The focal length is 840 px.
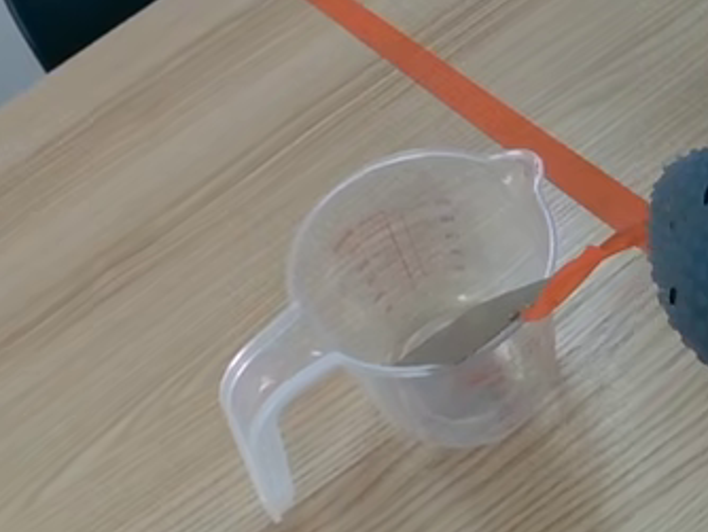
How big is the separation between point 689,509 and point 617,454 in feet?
0.09

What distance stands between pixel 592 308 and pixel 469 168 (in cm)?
9.1

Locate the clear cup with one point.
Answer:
(420,293)

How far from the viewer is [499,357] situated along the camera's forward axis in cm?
27.2

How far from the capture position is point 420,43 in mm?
483

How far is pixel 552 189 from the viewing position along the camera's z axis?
39.8 cm

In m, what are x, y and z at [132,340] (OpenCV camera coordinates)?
(-0.112, 0.038, 0.415)

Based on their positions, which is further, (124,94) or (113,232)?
(124,94)

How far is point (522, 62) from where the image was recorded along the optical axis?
0.45m

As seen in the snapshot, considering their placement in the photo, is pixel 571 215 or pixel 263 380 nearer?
pixel 263 380

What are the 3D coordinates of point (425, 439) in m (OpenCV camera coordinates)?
(0.027, 0.068, 0.346)

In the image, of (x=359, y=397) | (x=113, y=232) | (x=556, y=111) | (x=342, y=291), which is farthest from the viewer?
(x=113, y=232)

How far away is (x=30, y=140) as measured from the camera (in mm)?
538

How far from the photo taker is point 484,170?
30.7 centimetres

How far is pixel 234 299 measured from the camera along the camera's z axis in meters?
0.41

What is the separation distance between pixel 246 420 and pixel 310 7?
1.075ft

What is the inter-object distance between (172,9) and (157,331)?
0.28 meters

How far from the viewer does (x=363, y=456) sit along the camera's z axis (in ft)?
1.14
